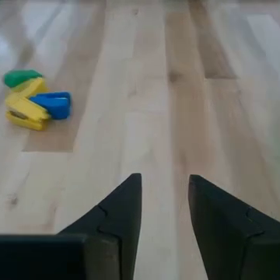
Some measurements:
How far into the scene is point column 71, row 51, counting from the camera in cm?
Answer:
34.1
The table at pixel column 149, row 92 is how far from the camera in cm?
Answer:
27.9
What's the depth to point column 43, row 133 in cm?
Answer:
23.9
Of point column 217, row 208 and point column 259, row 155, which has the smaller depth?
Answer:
point column 217, row 208
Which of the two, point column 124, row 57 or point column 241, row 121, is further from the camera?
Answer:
point column 124, row 57
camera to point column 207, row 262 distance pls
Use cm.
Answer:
8.4
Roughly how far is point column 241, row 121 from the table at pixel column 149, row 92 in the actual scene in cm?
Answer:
10.0
